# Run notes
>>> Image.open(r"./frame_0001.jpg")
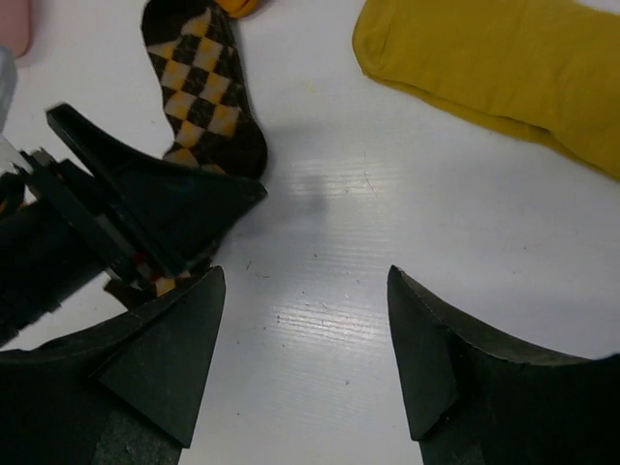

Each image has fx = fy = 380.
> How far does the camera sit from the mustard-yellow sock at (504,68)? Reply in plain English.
About 24.1 centimeters from the camera.
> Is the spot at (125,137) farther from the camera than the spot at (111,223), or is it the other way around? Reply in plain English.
That's the spot at (125,137).
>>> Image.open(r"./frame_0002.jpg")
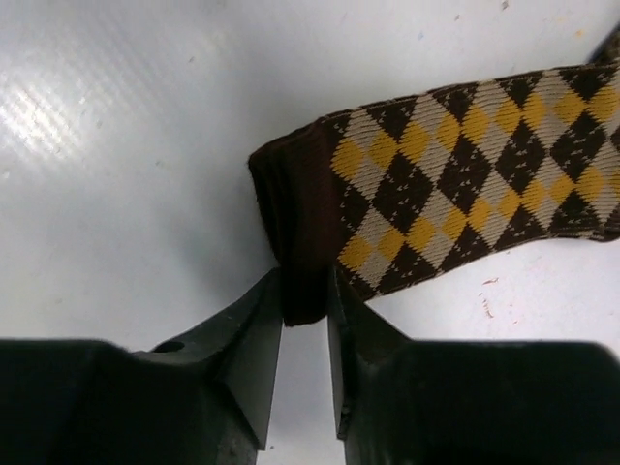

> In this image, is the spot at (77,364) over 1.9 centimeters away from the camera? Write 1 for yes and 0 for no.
1
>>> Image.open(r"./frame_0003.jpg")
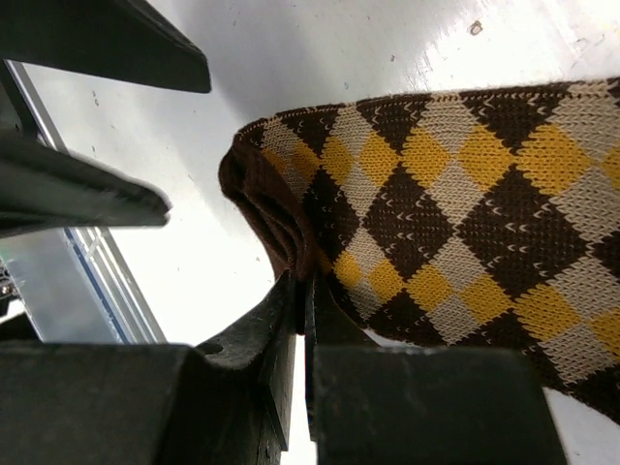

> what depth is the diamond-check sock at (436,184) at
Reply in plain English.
Depth: 10.0 centimeters.
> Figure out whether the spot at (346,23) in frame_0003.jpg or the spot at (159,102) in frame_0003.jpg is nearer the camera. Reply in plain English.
Should be the spot at (346,23) in frame_0003.jpg.
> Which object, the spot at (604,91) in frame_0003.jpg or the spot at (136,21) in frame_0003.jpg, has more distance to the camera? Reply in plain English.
It's the spot at (136,21) in frame_0003.jpg.
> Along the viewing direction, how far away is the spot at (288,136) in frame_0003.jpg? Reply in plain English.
Estimated at 12.4 centimeters.
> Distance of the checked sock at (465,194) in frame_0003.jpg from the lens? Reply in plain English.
The camera is 9.6 centimeters from the checked sock at (465,194) in frame_0003.jpg.
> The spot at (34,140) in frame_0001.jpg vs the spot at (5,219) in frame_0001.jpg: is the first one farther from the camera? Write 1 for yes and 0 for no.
1
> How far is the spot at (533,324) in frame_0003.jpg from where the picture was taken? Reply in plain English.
It's about 9.5 centimeters away.
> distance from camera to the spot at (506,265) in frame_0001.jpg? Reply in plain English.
Close to 25.1 centimeters.
